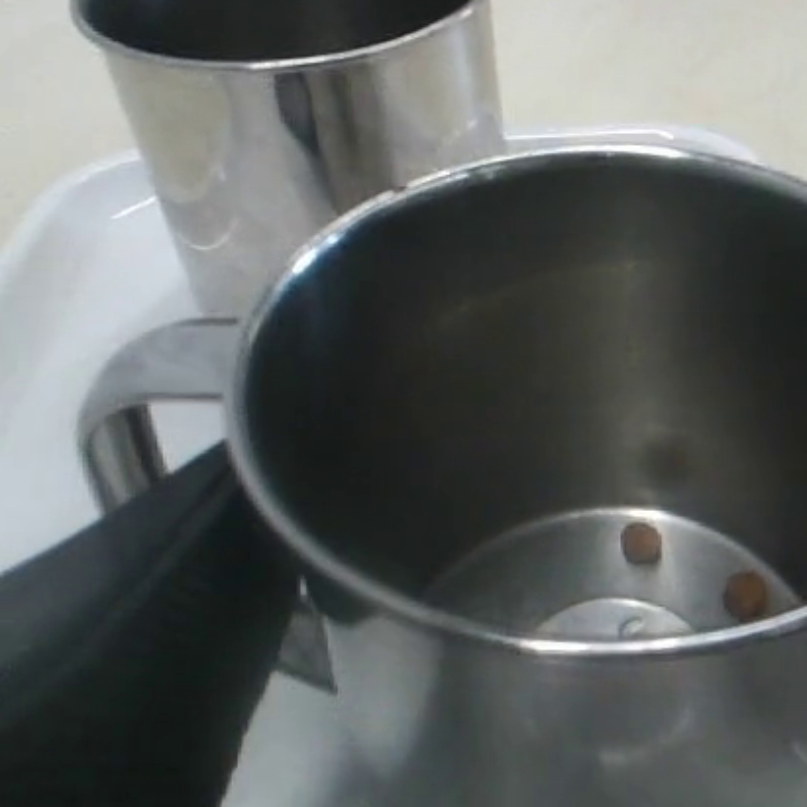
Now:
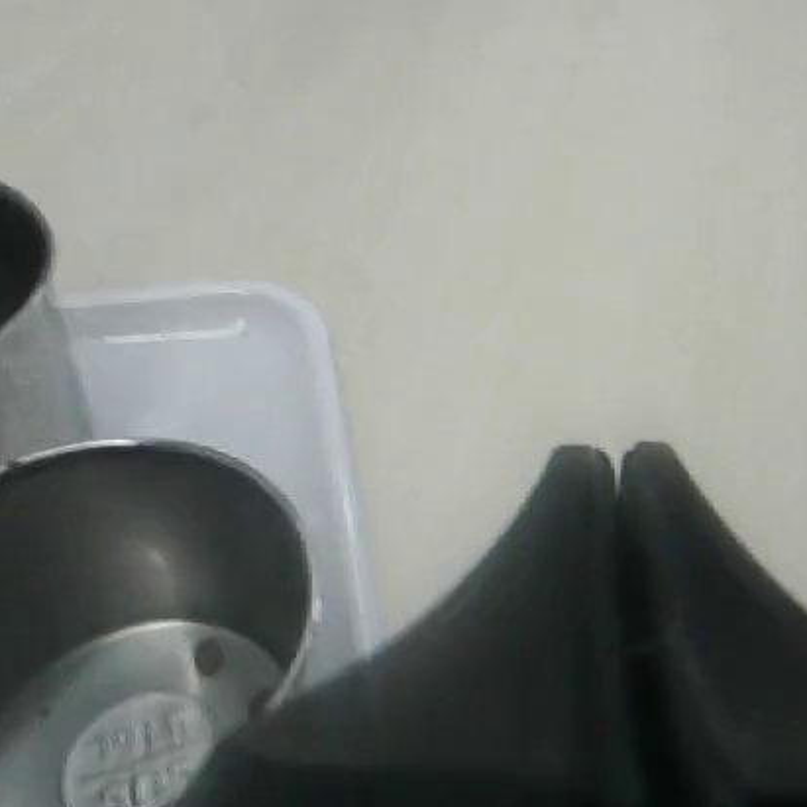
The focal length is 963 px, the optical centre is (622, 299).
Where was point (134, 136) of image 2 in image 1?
[532, 27]
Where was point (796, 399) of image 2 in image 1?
out of view
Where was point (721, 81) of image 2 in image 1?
out of view
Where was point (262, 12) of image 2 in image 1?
out of view
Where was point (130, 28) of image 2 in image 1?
out of view
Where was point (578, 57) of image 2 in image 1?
out of view
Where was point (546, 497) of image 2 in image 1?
on the gripper
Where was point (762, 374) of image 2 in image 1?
out of view
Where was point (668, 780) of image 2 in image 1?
on the gripper
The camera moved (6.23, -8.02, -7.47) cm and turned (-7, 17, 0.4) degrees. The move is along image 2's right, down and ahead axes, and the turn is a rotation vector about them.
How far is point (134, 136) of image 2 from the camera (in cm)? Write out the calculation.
Match in image 1: (532, 27)
Lens distortion: small
Without the rotation = (532, 27) rotated by (7, -17, -0.4) degrees = (212, -132)
Shift in y = -132 − 136 = -268 px
Pixels from centre = -132 − 299 = -431 px
Depth = (focal length × move down − pixels from centre × move ahead) / shift = (963 × (-8.02) − (-431) × (-7.47)) / (-268) = (-7723.26 − 3219.57) / (-268) = -10942.83 / (-268) = 40.8 cm
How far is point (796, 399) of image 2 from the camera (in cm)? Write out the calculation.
Match in image 1: out of view, so can't triangulate
Depth by eye ≈ 37.2 cm
